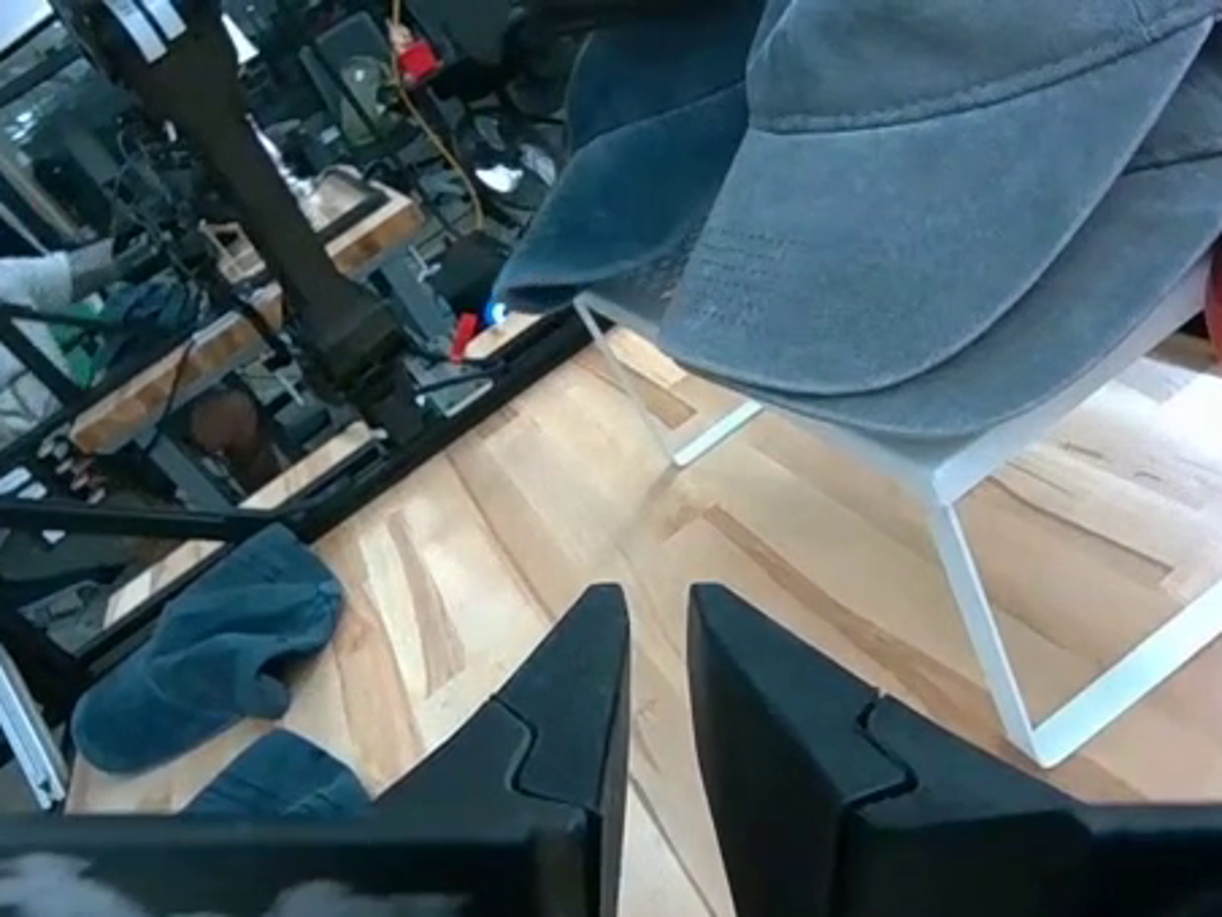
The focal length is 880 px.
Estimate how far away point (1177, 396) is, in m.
0.417
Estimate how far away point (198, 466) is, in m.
1.936
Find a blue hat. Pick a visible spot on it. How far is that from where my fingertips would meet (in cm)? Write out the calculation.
Where the fingertips would meet: pixel (672, 634), depth: about 10.9 cm
Blue hat: pixel (250, 620), depth: about 65.4 cm
Ahead = object depth - fingertip depth = 65.4 - 10.9 = 54.5 cm
Right of the fingertips: about -26.2 cm
Down from the fingertips: about 8.3 cm
Total distance = sqrt(ahead^2 + right^2 + down^2) = sqrt(54.5^2 + (-26.2)^2 + 8.3^2) = 61.0 cm
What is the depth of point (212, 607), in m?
0.660
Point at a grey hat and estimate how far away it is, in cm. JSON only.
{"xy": [952, 112], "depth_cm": 22.3}
